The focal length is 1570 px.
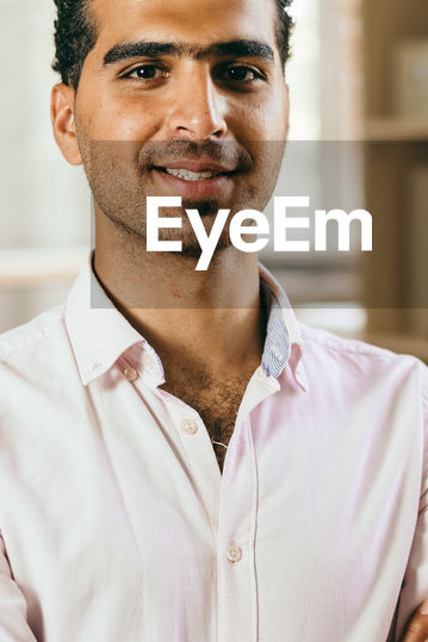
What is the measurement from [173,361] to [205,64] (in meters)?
0.24

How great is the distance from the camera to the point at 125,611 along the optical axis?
1.08 metres

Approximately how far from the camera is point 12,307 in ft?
10.7

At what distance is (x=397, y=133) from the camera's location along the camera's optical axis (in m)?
2.79

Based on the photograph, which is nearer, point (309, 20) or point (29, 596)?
point (29, 596)

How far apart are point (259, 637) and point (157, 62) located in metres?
0.40

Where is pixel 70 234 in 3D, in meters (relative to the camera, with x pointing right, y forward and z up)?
(-0.29, 3.15, 0.17)

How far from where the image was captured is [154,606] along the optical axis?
1.09 metres

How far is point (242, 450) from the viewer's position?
1.15m

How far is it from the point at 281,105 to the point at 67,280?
200cm

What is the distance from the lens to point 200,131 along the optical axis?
1.02 m

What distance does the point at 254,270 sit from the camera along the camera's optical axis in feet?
3.82

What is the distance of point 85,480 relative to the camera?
111cm

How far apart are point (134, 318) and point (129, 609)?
8.5 inches

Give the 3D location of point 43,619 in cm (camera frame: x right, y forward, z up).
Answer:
(-12, 108, -20)

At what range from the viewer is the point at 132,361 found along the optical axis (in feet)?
3.80

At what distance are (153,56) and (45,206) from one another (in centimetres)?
213

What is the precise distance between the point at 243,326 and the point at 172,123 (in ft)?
0.72

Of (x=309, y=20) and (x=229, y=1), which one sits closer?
(x=229, y=1)

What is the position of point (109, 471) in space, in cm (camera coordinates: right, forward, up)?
(-7, 112, -11)
